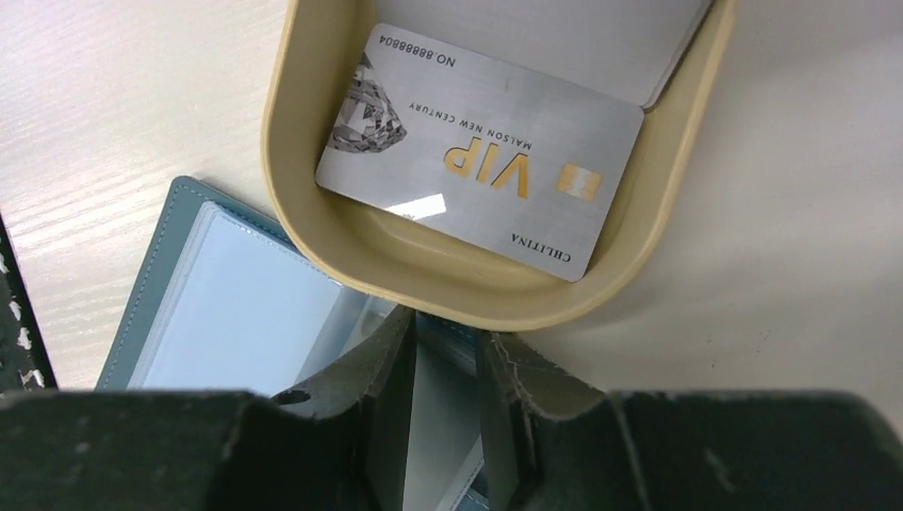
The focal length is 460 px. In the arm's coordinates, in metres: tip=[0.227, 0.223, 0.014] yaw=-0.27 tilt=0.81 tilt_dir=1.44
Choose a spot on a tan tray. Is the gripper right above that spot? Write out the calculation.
Tan tray: at (399, 261)
Spot straight below the gripper: (444, 308)
Error right in the picture: about -0.013 m
Error up in the picture: about 0.016 m
Picture right, in the arm's axes = (cos(yaw), sin(yaw)) = (cos(-0.27), sin(-0.27)) = (0.964, -0.267)
Picture up, in the arm's axes = (-sin(yaw), cos(yaw)) = (0.267, 0.964)
Move = error right * picture right + error up * picture up = -0.013 * (0.964, -0.267) + 0.016 * (0.267, 0.964) = (-0.008, 0.019) m
Target = tip + move = (0.227, 0.223) + (-0.008, 0.019) = (0.219, 0.242) m
Length of the move = sqrt((-0.008)^2 + 0.019^2) = 0.021 m
Lined up (within 0.02 m)? 0.021 >= 0.02, so no
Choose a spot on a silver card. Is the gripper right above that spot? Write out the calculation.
Silver card: at (478, 146)
Spot straight below the gripper: (444, 308)
Error right in the picture: about 0.011 m
Error up in the picture: about 0.051 m
Picture right, in the arm's axes = (cos(yaw), sin(yaw)) = (cos(-0.27), sin(-0.27)) = (0.964, -0.267)
Picture up, in the arm's axes = (-sin(yaw), cos(yaw)) = (0.267, 0.964)
Move = error right * picture right + error up * picture up = 0.011 * (0.964, -0.267) + 0.051 * (0.267, 0.964) = (0.024, 0.046) m
Target = tip + move = (0.227, 0.223) + (0.024, 0.046) = (0.251, 0.269) m
Length of the move = sqrt(0.024^2 + 0.046^2) = 0.052 m
Lined up (within 0.02 m)? 0.052 >= 0.02, so no
